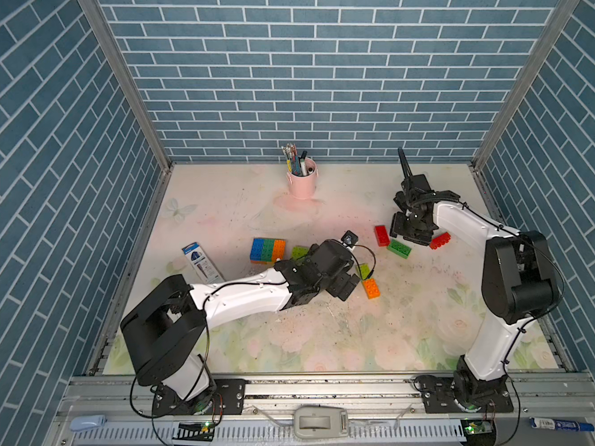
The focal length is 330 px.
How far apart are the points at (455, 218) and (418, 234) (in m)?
0.225
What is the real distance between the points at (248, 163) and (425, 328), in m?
0.830
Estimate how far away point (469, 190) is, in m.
1.177
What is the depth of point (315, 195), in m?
1.150
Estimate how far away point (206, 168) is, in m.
1.226
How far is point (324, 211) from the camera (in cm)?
110.8
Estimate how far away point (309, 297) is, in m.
0.630
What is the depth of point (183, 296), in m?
0.474
